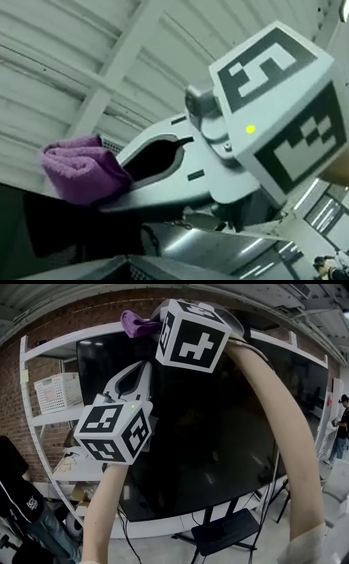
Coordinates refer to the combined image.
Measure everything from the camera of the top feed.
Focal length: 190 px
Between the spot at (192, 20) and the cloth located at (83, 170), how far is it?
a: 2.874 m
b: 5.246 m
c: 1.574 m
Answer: c
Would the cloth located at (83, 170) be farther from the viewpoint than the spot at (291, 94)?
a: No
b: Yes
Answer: b
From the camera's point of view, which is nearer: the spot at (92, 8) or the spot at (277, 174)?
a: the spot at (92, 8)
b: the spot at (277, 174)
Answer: b
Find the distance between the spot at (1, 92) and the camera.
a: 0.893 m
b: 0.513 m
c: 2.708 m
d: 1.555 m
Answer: a
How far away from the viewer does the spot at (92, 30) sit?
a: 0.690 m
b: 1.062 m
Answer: b
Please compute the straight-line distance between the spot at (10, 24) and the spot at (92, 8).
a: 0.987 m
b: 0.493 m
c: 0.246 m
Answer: b
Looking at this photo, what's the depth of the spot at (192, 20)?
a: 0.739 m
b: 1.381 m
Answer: b
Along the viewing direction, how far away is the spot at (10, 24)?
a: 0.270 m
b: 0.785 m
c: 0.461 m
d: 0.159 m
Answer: b
